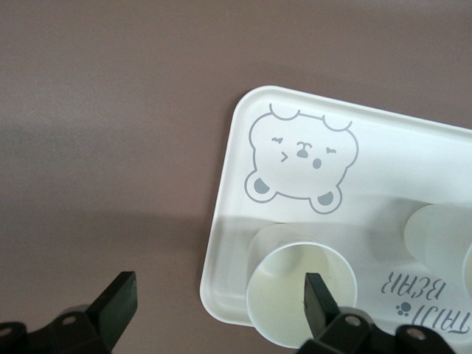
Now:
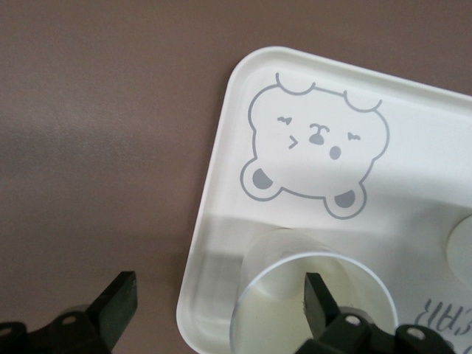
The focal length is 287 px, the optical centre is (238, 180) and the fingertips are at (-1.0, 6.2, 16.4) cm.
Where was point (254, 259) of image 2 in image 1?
[257, 249]
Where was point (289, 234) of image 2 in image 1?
[283, 228]
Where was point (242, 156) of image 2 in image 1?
[245, 169]
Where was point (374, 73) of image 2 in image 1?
[344, 103]
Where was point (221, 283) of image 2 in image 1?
[233, 266]
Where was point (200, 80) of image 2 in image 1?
[210, 111]
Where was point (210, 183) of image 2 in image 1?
[222, 191]
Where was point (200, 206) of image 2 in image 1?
[215, 209]
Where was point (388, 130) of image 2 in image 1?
[357, 144]
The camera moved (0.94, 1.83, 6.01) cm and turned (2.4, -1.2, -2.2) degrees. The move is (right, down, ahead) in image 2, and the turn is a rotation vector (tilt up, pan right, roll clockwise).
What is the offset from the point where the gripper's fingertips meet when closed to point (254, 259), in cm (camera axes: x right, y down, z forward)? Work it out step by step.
In image 1: (257, 249)
Lens distortion: small
Without the rotation = (257, 249) rotated by (-2.4, 1.2, 2.2) degrees = (260, 263)
Parallax in x = 260 - 254 = 6 px, too small to triangulate
Depth by eye ≈ 16.8 cm
Right of the camera = (x - centre x) × depth / focal length = (254 - 238) × 16.8 / 287 = 0.9 cm
Down from the camera = (y - centre y) × depth / focal length = (259 - 180) × 16.8 / 287 = 4.6 cm
Offset = (right, down, depth) - fingertips = (0.9, 4.6, 16.8) - (-1.0, 6.2, 16.4) = (1.9, -1.6, 0.4) cm
Between the fingers? maybe
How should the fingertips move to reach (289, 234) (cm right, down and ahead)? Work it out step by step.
In image 1: (283, 228)
Lens distortion: small
Without the rotation = (283, 228) rotated by (-2.4, 1.2, 2.2) degrees = (287, 242)
Parallax in y = 242 - 234 = 8 px, too small to triangulate
Depth by eye ≈ 19.5 cm
Right of the camera = (x - centre x) × depth / focal length = (289 - 238) × 19.5 / 287 = 3.5 cm
Down from the camera = (y - centre y) × depth / focal length = (234 - 180) × 19.5 / 287 = 3.7 cm
Offset = (right, down, depth) - fingertips = (3.5, 3.7, 19.5) - (-1.0, 6.2, 16.4) = (4.5, -2.5, 3.1) cm
Between the fingers? no
